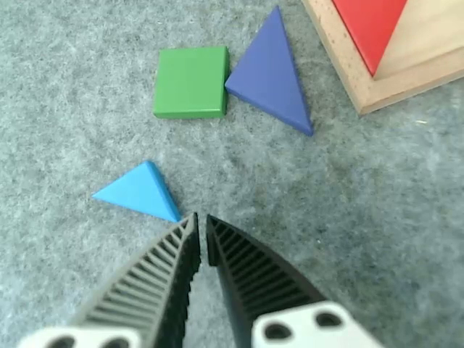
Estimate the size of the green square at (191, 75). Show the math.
Actual size ~ 3.6 cm
Edge pixels: (191, 48), (191, 118)
Apparent size = 118 - 48 = 70 px
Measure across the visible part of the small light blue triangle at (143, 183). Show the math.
Actual size ~ 2.3 cm
Edge pixels: (135, 210), (150, 161)
Apparent size = sqrt((150 - 135)**2 + (210 - 161)**2) = 51 px
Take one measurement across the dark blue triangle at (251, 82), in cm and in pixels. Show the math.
Actual size ~ 3.3 cm
Edge pixels: (226, 90), (296, 70)
Apparent size = sqrt((296 - 226)**2 + (90 - 70)**2) = 73 px
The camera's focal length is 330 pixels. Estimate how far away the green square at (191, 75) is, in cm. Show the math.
Depth = focal length * actual size / apparent size = 330 * 3.6 / 70 = 17.0 cm
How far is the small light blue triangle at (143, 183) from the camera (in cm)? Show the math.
Depth = focal length * actual size / apparent size = 330 * 2.3 / 51 = 14.9 cm
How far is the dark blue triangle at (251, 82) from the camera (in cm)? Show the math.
Depth = focal length * actual size / apparent size = 330 * 3.3 / 73 = 14.9 cm
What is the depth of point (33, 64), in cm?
18.6
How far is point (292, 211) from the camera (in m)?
0.14
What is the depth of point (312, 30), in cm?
16.4
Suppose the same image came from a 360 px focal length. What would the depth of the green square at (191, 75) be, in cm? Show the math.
Depth = focal length * actual size / apparent size = 360 * 3.6 / 70 = 18.5 cm
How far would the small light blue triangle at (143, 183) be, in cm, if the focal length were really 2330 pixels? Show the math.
Depth = focal length * actual size / apparent size = 2330 * 2.3 / 51 = 105.1 cm
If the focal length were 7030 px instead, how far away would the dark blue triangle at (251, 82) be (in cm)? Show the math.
Depth = focal length * actual size / apparent size = 7030 * 3.3 / 73 = 317.8 cm
